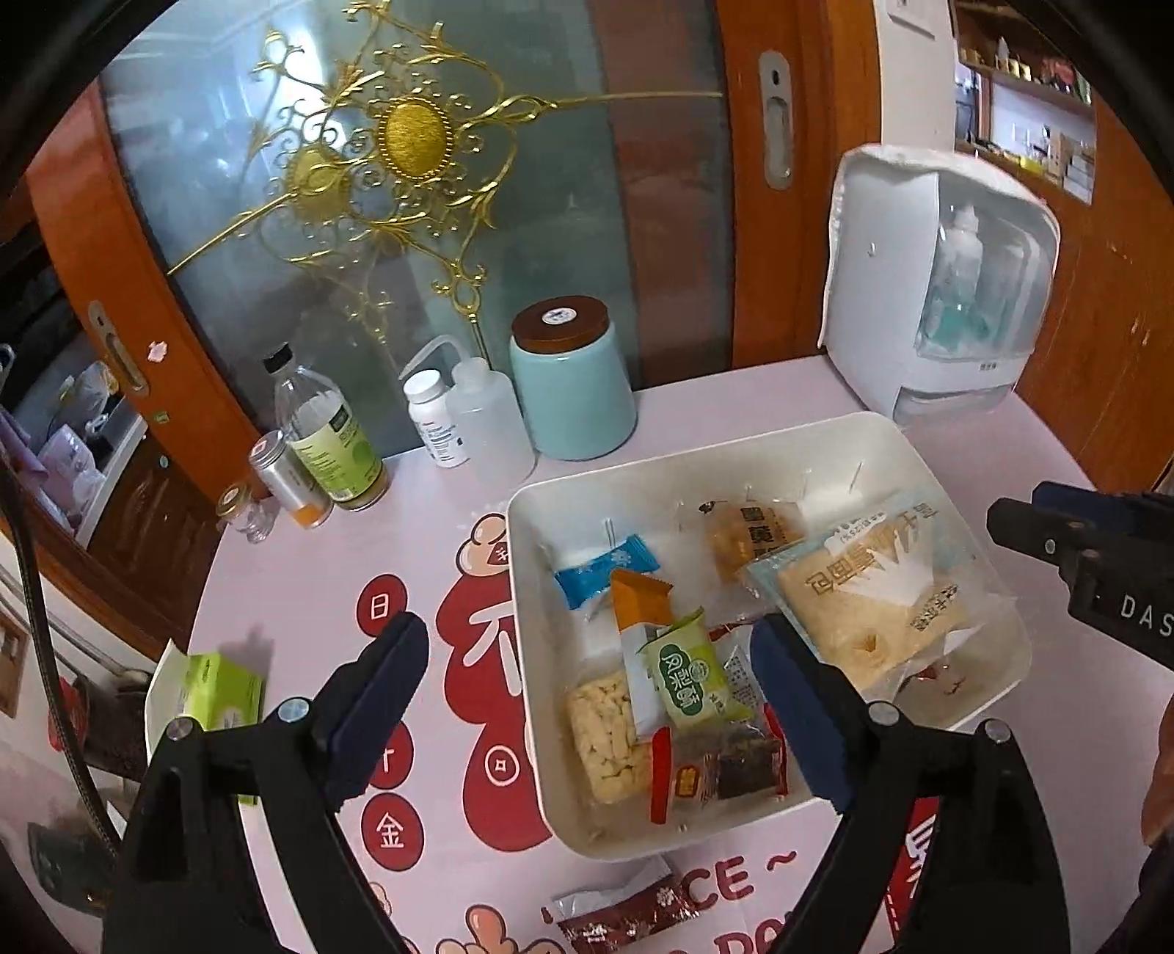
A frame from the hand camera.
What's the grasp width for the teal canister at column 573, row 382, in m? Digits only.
0.102
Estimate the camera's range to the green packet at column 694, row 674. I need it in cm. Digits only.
23.7
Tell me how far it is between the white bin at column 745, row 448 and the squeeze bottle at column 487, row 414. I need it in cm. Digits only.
21.4
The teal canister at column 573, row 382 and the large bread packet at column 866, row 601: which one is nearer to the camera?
large bread packet
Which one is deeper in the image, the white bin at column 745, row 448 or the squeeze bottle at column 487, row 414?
squeeze bottle
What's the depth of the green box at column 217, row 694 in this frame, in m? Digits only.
0.261
